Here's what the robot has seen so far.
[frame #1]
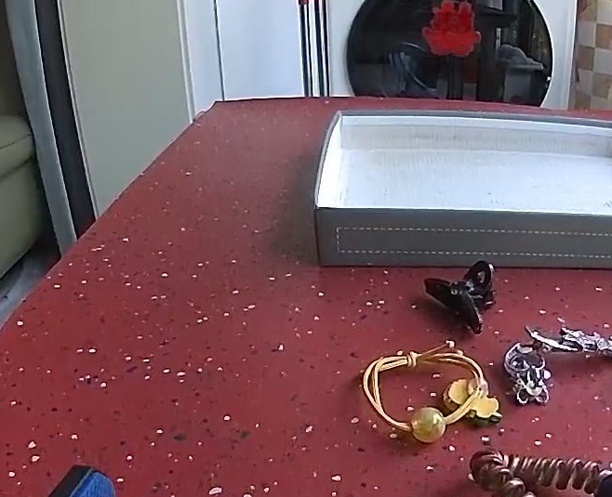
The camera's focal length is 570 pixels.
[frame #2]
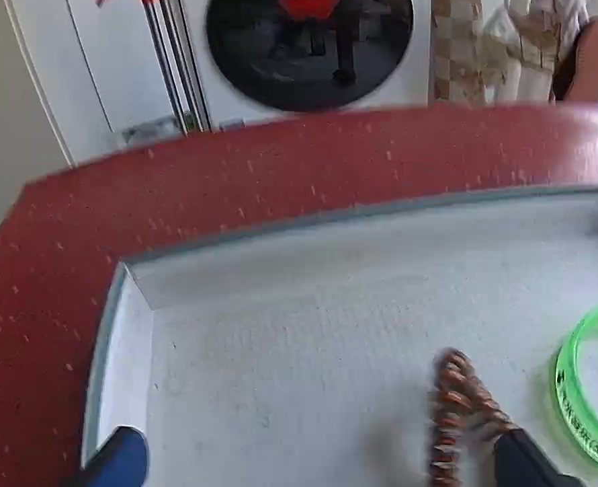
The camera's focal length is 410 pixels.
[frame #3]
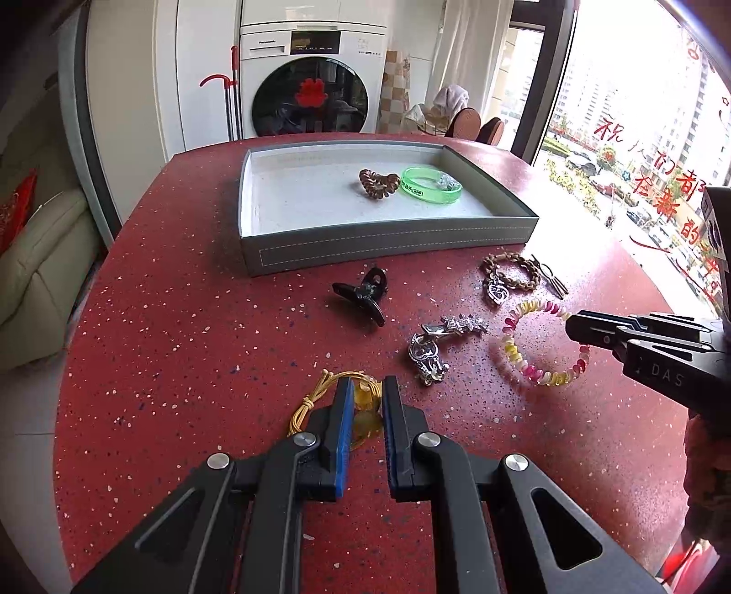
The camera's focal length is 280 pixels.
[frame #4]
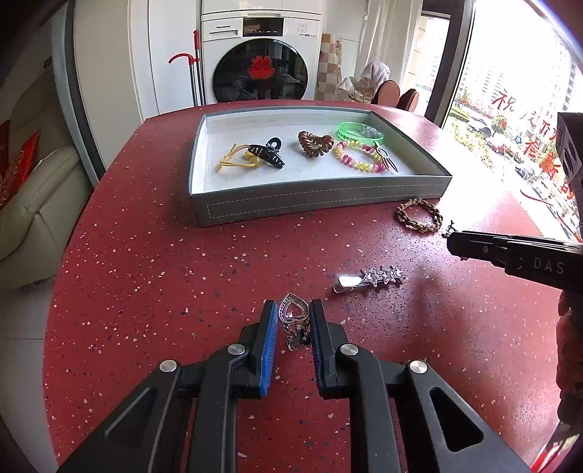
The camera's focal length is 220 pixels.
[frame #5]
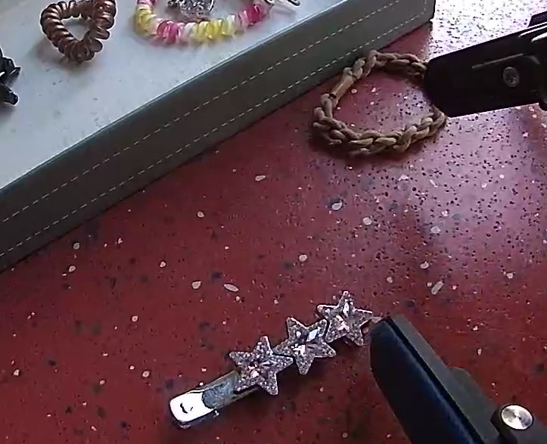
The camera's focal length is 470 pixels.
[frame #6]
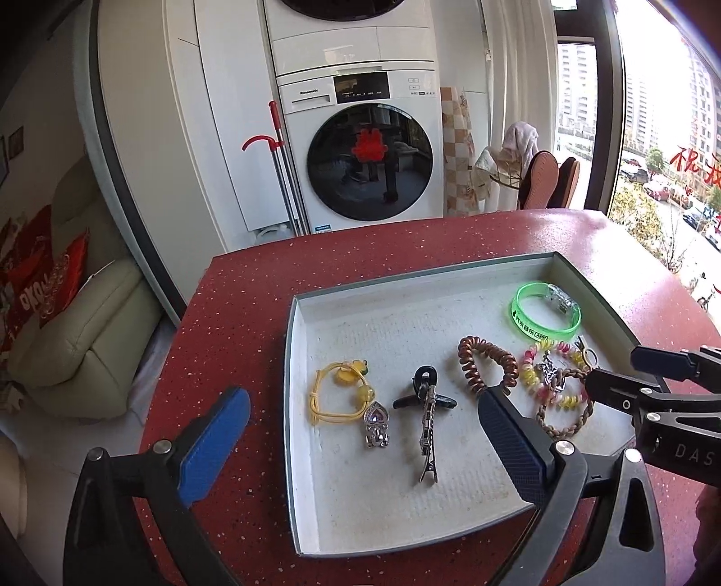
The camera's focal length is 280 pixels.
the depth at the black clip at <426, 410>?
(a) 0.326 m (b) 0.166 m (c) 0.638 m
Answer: b
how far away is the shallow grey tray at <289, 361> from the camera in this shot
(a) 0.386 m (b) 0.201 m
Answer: b
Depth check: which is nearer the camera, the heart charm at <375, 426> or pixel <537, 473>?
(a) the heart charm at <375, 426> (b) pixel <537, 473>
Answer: b
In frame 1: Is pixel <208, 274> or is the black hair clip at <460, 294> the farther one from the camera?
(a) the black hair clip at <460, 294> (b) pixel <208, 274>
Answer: b
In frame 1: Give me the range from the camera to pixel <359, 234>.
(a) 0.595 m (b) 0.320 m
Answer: b
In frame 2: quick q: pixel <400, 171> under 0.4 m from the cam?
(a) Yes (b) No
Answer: a
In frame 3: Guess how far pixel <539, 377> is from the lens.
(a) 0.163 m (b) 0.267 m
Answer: a
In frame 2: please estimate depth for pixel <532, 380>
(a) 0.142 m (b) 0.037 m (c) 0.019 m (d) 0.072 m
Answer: a
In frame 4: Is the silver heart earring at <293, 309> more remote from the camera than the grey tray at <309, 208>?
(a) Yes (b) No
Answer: b
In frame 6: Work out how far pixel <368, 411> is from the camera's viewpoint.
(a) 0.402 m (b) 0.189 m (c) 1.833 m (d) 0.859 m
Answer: b
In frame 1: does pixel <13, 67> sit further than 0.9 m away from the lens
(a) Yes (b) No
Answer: a
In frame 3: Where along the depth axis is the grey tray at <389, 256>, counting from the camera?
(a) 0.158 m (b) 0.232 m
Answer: b
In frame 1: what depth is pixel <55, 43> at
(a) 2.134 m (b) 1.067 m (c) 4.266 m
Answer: b
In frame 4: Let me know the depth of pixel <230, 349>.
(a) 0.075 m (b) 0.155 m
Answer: a
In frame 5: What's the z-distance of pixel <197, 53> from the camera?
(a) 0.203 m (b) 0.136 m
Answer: a
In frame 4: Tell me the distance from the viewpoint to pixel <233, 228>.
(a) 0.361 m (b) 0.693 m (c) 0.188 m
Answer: c
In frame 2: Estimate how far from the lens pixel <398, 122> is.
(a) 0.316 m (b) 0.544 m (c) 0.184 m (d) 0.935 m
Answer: a
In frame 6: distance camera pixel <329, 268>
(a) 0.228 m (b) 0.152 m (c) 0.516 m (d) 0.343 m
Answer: d
